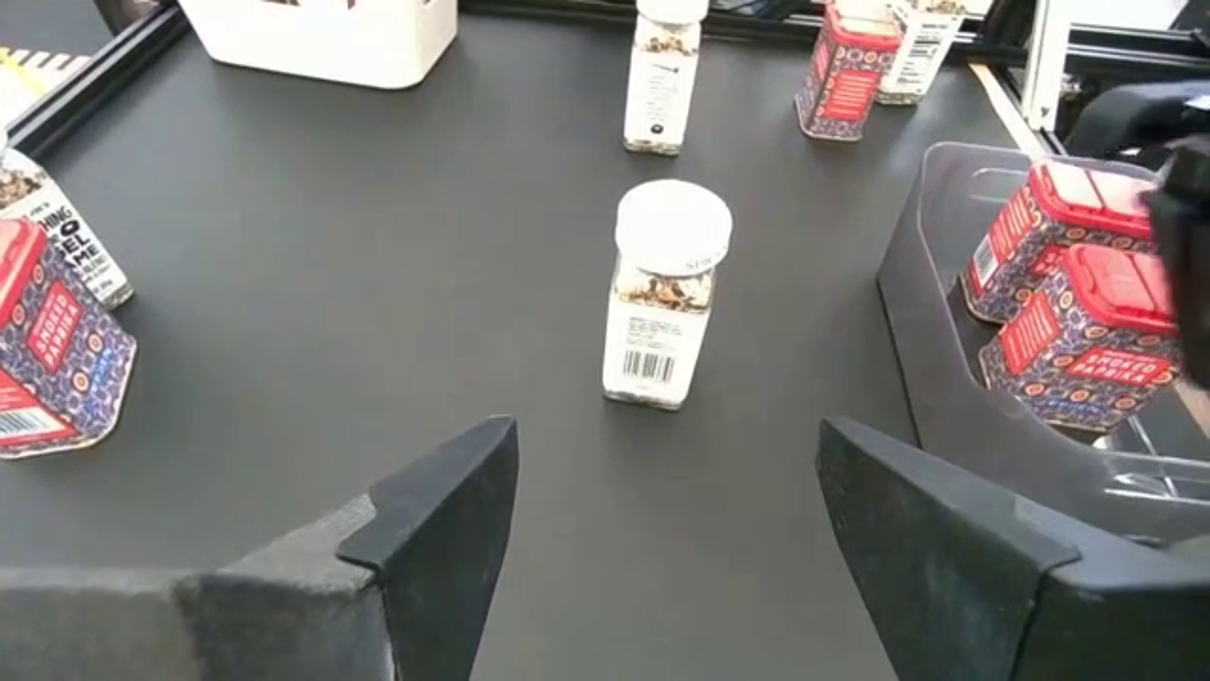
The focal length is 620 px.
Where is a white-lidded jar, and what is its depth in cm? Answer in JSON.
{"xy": [674, 216], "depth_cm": 24.2}
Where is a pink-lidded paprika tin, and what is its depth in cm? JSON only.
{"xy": [1082, 356], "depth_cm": 27.2}
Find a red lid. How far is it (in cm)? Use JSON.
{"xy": [1120, 282], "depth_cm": 26.5}
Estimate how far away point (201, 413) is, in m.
0.290
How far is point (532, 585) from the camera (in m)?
0.251
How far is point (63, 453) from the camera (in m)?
0.272
